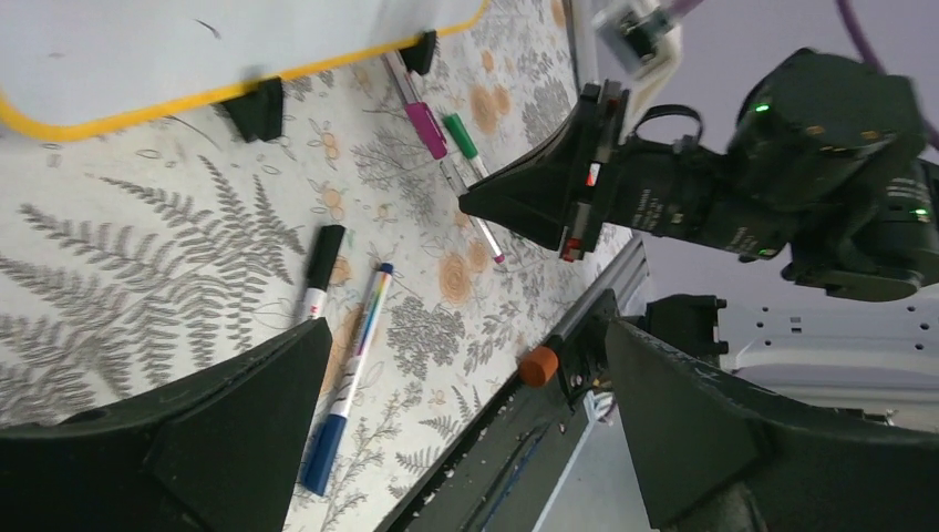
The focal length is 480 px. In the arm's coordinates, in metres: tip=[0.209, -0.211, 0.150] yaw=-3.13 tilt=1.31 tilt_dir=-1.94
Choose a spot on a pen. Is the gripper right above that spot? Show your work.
Pen: pixel (422, 119)
Going straight down, the gripper lands at: (231, 349)
Offset right in the picture ≈ 0.114 m
Offset up in the picture ≈ 0.176 m
Picture right, in the arm's axes = (cos(yaw), sin(yaw)) = (cos(-3.13), sin(-3.13)) = (-1.000, -0.012)
Picture up, in the arm's axes = (-sin(yaw), cos(yaw)) = (0.012, -1.000)
Move = offset right * picture right + offset up * picture up = 0.114 * (-1.000, -0.012) + 0.176 * (0.012, -1.000) = (-0.112, -0.177) m
Goal = tip + move = (0.209, -0.211) + (-0.112, -0.177) = (0.097, -0.388) m
Length of the move = sqrt((-0.112)^2 + (-0.177)^2) = 0.209 m
Lined up (within 0.02 m)? 0.209 >= 0.02, so no
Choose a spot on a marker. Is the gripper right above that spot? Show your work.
Marker: pixel (315, 477)
Going straight down, the gripper lands at: (231, 349)
Offset right in the picture ≈ 0.050 m
Offset up in the picture ≈ -0.065 m
Picture right, in the arm's axes = (cos(yaw), sin(yaw)) = (cos(-3.13), sin(-3.13)) = (-1.000, -0.012)
Picture up, in the arm's axes = (-sin(yaw), cos(yaw)) = (0.012, -1.000)
Move = offset right * picture right + offset up * picture up = 0.050 * (-1.000, -0.012) + (-0.065) * (0.012, -1.000) = (-0.051, 0.064) m
Goal = tip + move = (0.209, -0.211) + (-0.051, 0.064) = (0.158, -0.147) m
Length of the move = sqrt((-0.051)^2 + 0.064^2) = 0.082 m
Lined up (within 0.02 m)? 0.082 >= 0.02, so no
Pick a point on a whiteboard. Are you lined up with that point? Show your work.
Whiteboard: pixel (112, 63)
Going straight down, the gripper lands at: (231, 349)
Offset right in the picture ≈ -0.078 m
Offset up in the picture ≈ 0.094 m
Picture right, in the arm's axes = (cos(yaw), sin(yaw)) = (cos(-3.13), sin(-3.13)) = (-1.000, -0.012)
Picture up, in the arm's axes = (-sin(yaw), cos(yaw)) = (0.012, -1.000)
Move = offset right * picture right + offset up * picture up = -0.078 * (-1.000, -0.012) + 0.094 * (0.012, -1.000) = (0.079, -0.093) m
Goal = tip + move = (0.209, -0.211) + (0.079, -0.093) = (0.288, -0.304) m
Length of the move = sqrt(0.079^2 + (-0.093)^2) = 0.122 m
Lined up (within 0.02 m)? 0.122 >= 0.02, so no
